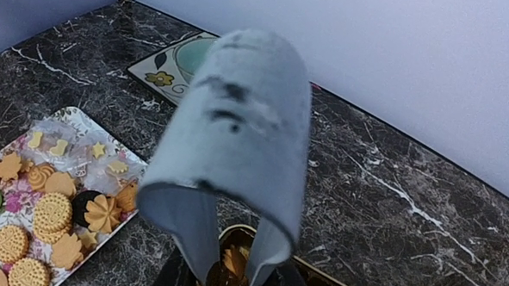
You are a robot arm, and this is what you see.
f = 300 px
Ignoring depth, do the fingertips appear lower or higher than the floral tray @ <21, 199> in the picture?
Lower
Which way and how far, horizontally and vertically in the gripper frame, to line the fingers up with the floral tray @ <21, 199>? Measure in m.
Left: 0.259 m, down: 0.145 m
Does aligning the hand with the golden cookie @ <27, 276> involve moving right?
No
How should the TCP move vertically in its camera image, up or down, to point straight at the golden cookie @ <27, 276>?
Down
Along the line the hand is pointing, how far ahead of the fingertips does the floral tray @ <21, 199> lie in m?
0.151 m
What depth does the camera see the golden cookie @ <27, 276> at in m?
0.219 m
